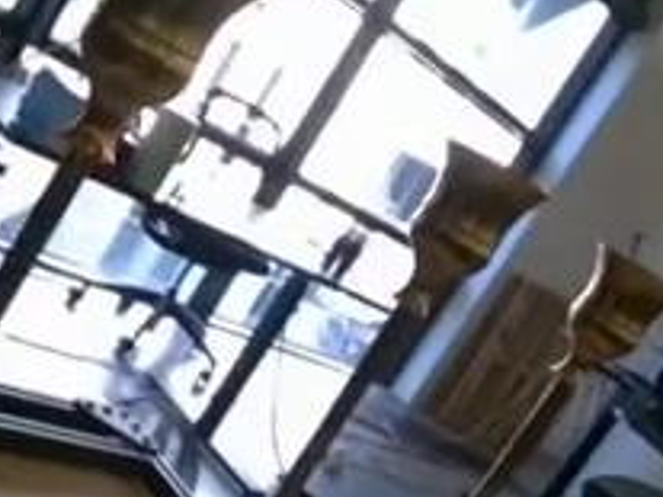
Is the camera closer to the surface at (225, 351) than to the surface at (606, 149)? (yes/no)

Yes

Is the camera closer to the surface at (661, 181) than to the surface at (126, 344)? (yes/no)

No

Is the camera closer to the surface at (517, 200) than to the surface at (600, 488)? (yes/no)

No

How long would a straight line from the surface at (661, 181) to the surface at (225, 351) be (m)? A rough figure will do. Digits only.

2.6

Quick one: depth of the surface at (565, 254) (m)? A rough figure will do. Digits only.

5.6

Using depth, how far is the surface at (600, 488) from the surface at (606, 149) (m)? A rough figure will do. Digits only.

5.6

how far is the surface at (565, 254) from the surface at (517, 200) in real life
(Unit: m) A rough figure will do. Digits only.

5.4

